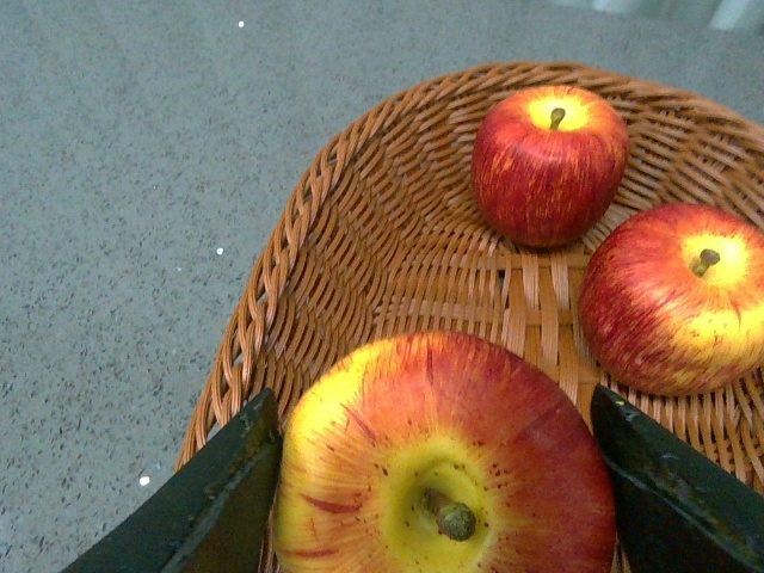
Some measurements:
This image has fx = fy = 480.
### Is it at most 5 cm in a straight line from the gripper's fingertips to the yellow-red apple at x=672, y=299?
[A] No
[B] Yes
A

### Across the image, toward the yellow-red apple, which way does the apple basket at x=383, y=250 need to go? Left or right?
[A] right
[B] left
A

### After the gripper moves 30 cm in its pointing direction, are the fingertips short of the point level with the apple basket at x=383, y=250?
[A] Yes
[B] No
B

